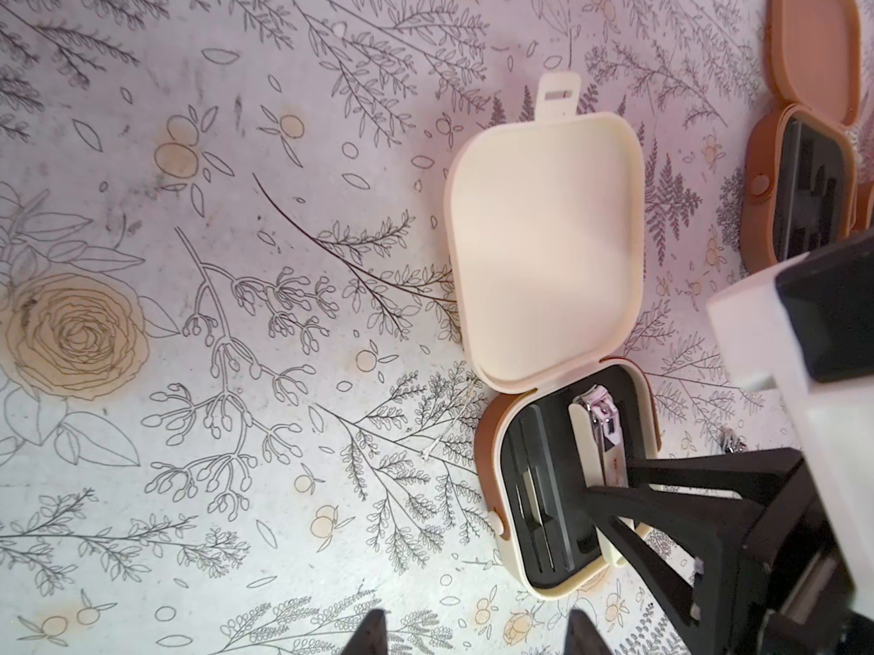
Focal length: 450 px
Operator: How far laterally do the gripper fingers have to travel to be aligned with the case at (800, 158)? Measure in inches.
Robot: 8.4in right
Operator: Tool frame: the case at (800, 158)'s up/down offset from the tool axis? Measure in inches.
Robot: 2.9in up
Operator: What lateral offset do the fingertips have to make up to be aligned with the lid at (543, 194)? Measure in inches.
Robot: 1.1in right
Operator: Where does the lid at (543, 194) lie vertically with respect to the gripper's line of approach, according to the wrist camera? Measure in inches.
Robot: 2.5in up
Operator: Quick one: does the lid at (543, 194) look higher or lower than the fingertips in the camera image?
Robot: higher
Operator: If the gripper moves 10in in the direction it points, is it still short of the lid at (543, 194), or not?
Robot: no
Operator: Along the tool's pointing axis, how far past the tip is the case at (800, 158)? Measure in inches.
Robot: 10.5in
